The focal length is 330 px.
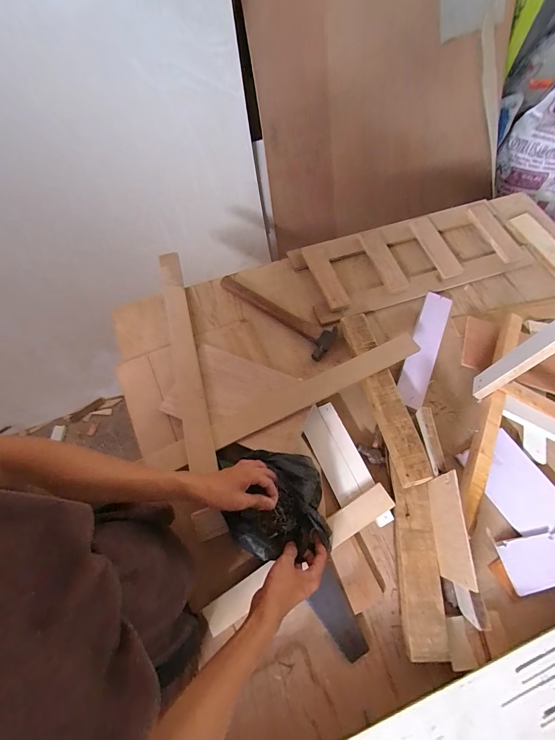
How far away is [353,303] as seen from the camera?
79.8 cm

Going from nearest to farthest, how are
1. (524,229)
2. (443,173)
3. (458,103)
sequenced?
(524,229), (458,103), (443,173)

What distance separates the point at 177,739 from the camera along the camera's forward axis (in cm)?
30.5

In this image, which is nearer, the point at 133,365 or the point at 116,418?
the point at 133,365

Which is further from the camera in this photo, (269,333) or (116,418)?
(116,418)

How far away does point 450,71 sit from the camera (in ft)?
4.252

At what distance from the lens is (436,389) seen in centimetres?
72.1

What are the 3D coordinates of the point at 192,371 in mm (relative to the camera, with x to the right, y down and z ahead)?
(-180, 3, 701)

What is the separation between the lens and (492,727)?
0.455 metres

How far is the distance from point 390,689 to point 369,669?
3.7 centimetres

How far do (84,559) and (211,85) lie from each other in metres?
1.247

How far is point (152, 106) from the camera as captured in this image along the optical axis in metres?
1.065

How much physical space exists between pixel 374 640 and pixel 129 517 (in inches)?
17.52

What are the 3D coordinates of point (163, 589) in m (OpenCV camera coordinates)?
(-0.140, 0.270, 0.406)

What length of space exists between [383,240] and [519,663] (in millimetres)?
870

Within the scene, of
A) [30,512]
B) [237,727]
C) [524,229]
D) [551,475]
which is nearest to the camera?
[30,512]

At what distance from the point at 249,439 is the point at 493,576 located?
49.3 centimetres

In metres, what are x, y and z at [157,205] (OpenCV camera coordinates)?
(-0.495, -0.682, 1.371)

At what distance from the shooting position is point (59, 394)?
141.6cm

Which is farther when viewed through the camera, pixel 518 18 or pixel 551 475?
pixel 518 18

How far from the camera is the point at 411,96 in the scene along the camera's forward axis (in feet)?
4.464

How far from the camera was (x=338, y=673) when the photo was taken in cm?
52.8

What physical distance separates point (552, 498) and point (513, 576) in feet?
0.551
